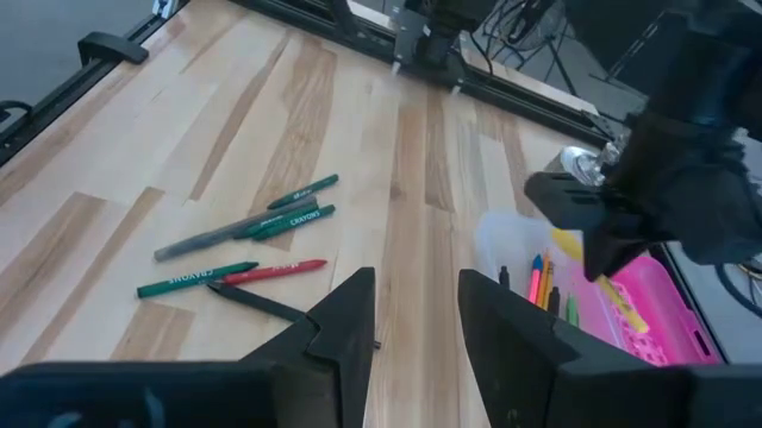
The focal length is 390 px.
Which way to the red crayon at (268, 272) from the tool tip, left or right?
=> Pretty sure it's left.
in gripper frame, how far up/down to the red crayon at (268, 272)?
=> Move 4.0 inches down.
